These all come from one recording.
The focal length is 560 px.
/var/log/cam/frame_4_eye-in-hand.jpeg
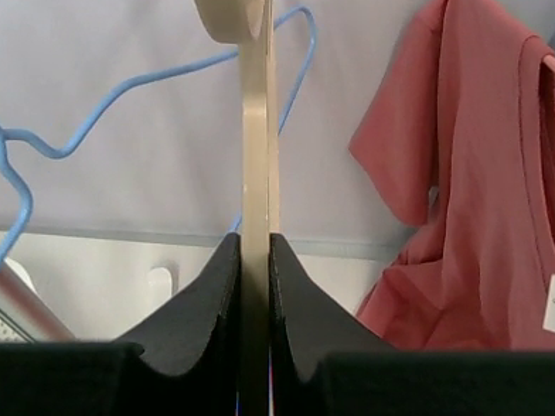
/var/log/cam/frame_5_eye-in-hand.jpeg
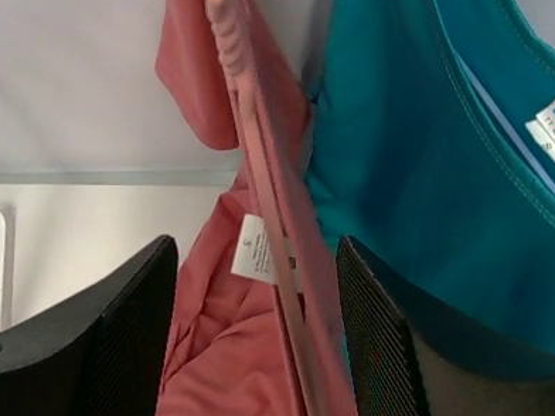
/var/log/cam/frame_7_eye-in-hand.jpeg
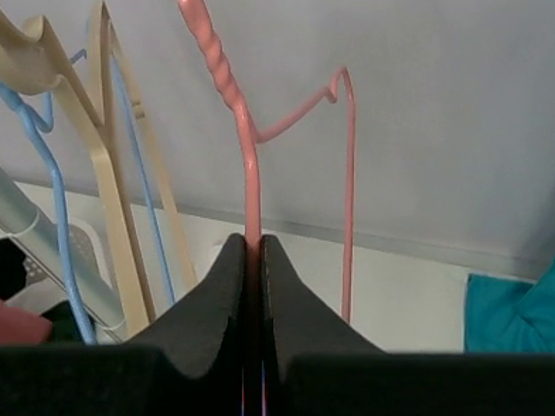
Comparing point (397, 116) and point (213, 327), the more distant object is point (397, 116).
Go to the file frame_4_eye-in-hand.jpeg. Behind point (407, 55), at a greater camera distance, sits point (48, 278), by 299 mm.
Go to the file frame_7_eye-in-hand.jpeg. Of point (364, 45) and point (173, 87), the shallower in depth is point (364, 45).
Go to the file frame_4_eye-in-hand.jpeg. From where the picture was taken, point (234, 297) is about 101 mm away.
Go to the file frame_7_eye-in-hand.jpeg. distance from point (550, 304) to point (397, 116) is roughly 241 mm
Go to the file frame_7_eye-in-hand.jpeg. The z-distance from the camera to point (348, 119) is 499 mm.
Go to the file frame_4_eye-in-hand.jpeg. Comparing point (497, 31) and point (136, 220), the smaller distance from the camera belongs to point (497, 31).
